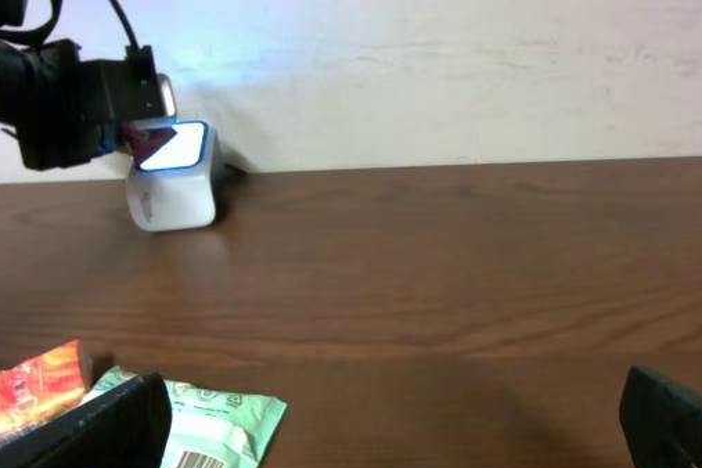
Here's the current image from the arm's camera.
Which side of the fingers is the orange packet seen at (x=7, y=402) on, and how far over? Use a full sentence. I need to move sideways to line up with the orange packet seen at (x=7, y=402), and the move is 23 cm to the left.
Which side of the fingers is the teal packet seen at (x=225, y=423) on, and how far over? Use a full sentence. I need to move sideways to line up with the teal packet seen at (x=225, y=423), and the move is 9 cm to the left.
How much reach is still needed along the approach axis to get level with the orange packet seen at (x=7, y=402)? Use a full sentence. Measured along the approach axis, the fingertips are short of the orange packet seen at (x=7, y=402) by 13 cm.
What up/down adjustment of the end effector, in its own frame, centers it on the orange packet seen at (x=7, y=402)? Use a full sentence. The up/down offset of the orange packet seen at (x=7, y=402) from the tool axis, in the tool frame, is 12 cm down.
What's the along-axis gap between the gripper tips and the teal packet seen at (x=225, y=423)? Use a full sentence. To be level with the teal packet seen at (x=225, y=423), the gripper must still advance 12 cm.
